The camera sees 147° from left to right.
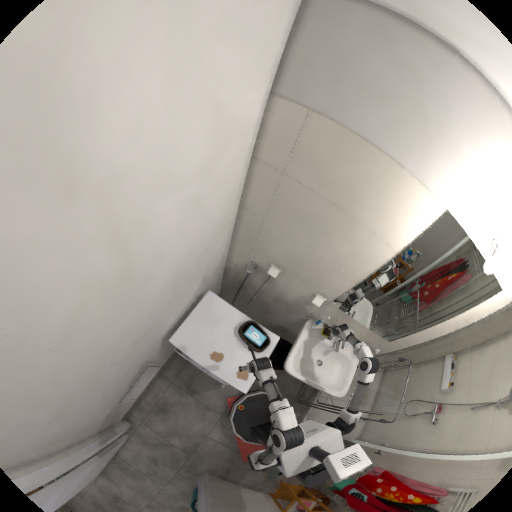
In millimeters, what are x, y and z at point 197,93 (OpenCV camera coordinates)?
(-130, -362, 329)

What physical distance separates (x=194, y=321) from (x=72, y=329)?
0.906 m

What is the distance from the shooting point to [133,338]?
2.457ft

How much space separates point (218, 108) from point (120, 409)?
2011mm

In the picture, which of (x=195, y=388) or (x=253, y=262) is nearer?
(x=253, y=262)

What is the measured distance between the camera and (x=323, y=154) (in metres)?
0.635

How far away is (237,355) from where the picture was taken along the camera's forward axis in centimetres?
117.4

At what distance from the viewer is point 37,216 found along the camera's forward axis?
176mm

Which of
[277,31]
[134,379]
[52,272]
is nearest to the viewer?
[52,272]

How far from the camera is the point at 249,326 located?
1285mm

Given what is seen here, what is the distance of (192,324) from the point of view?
1.210 meters

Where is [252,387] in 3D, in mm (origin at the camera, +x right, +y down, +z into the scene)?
(-36, 1364, 1769)

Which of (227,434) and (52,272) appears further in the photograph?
(227,434)

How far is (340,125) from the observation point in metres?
0.526

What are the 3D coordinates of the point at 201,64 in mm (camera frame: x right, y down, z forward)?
(-113, -399, 269)

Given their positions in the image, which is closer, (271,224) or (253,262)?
(271,224)

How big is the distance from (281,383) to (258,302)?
0.993 m

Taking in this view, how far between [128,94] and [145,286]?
24.00 inches

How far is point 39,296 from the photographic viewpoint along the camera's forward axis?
22.6 cm

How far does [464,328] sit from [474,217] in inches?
29.91

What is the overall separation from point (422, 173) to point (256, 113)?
2.020 ft

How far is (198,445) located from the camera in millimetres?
1293

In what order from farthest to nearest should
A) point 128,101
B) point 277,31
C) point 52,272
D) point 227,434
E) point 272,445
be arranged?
1. point 227,434
2. point 272,445
3. point 277,31
4. point 52,272
5. point 128,101
